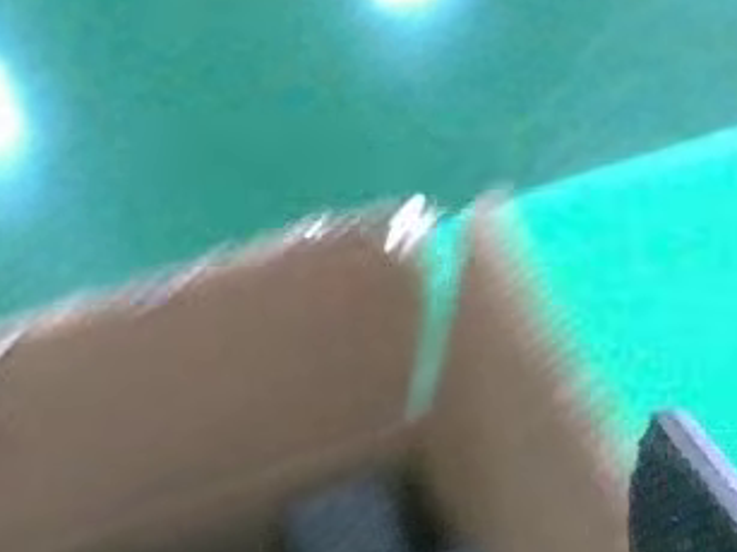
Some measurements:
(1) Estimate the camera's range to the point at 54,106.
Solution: Approximately 546 millimeters.
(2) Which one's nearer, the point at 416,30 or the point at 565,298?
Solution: The point at 565,298.
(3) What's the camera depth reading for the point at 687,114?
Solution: Approximately 566 millimeters.
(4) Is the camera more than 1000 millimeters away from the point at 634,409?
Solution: No.
